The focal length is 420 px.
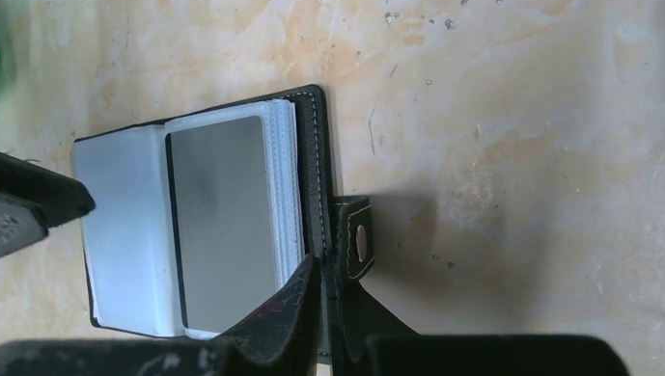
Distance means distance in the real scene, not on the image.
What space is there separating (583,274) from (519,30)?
0.235 feet

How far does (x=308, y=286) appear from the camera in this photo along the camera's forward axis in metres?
0.109

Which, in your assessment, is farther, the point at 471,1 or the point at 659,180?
the point at 471,1

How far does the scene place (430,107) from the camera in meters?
0.135

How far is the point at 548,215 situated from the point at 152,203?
6.24 inches

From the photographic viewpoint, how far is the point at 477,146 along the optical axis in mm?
128

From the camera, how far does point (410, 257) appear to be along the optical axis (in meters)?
0.139

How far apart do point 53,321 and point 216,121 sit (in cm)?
19.4

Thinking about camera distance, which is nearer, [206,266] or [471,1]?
[471,1]

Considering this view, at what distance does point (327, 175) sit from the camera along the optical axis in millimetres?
148

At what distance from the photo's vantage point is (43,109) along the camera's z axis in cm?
25.3

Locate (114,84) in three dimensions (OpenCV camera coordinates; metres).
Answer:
(-0.113, -0.054, 0.218)

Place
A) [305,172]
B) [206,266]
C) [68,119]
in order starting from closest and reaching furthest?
1. [305,172]
2. [206,266]
3. [68,119]

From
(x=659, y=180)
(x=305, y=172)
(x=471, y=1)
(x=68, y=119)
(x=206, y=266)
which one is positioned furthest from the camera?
(x=68, y=119)

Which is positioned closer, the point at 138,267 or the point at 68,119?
the point at 138,267

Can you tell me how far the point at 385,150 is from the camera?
0.143m

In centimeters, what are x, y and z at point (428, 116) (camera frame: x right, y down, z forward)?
(3.1, -2.3, 13.5)

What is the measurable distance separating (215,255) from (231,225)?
0.053 ft

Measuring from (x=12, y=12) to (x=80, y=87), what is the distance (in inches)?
3.57

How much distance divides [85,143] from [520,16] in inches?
8.05

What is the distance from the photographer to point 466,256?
0.130 meters

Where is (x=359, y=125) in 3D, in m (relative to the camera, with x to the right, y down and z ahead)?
(0.010, -0.022, 0.148)

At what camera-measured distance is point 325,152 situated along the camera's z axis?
0.148m
